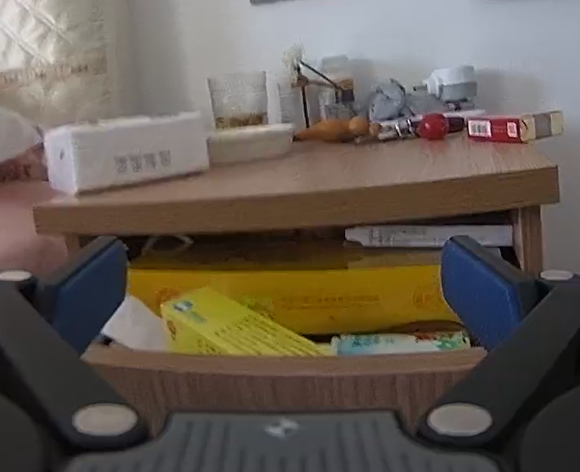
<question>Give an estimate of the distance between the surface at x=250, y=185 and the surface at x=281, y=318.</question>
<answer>~10.6 centimetres.</answer>
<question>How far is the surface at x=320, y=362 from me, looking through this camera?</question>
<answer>~21.8 centimetres.</answer>
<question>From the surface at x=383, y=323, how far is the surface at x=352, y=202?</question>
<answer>~9.7 centimetres.</answer>
